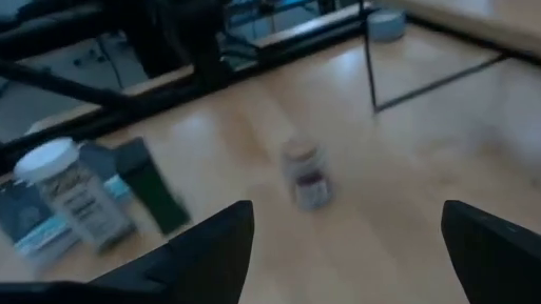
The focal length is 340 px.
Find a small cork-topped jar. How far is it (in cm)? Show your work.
Position in the image: (304, 165)
Endpoints: (297, 136), (314, 208)
Span in pixels = √((314 − 297)² + (208 − 136)²) = 74 px
Real span ≈ 6.7 cm
Depth = focal length × real span / span in pixels = 340 × 6.7 / 74 = 30.8 cm
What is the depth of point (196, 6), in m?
0.503
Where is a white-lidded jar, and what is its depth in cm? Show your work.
Position in the image: (51, 167)
Endpoints: (36, 147), (107, 244)
Span in pixels = √((107 − 36)² + (244 − 147)²) = 120 px
Real span ≈ 10.9 cm
Depth = focal length × real span / span in pixels = 340 × 10.9 / 120 = 30.9 cm
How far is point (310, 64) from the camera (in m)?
0.586
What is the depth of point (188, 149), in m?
0.453
